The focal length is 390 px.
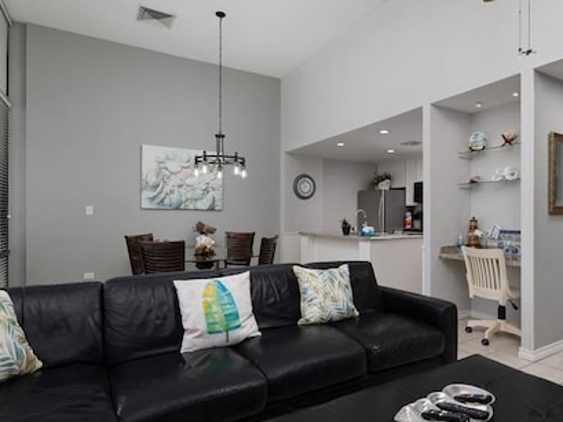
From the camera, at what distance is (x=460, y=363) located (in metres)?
1.71

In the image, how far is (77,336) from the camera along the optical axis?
2.07 metres

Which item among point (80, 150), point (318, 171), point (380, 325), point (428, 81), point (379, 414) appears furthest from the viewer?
point (318, 171)

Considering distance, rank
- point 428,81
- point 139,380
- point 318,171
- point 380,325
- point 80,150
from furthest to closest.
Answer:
point 318,171 > point 80,150 > point 428,81 > point 380,325 > point 139,380

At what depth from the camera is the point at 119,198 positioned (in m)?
5.59

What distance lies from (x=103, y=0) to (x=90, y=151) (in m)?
1.85

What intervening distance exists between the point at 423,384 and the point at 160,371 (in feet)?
3.83

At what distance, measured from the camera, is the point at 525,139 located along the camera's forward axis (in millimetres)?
2880

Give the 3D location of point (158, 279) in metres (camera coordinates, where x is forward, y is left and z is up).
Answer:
(2.30, 0.67, -0.39)

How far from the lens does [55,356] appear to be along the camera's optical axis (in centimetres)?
200

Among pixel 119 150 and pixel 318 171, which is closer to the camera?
pixel 119 150

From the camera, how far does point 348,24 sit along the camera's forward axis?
4.76 meters

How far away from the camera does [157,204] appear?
5736 millimetres

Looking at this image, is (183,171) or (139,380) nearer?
(139,380)

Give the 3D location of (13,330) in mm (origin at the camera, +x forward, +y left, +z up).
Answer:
(1853, 1132, -516)

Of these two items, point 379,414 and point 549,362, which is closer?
point 379,414

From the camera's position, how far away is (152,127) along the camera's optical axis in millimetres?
5767

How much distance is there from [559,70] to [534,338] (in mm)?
2142

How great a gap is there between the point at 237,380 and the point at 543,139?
290 cm

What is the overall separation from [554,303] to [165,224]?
4837 millimetres

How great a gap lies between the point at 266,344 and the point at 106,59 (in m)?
4.91

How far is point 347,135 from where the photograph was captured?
201 inches

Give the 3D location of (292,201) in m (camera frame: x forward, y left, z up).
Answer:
(6.51, -0.22, 0.16)
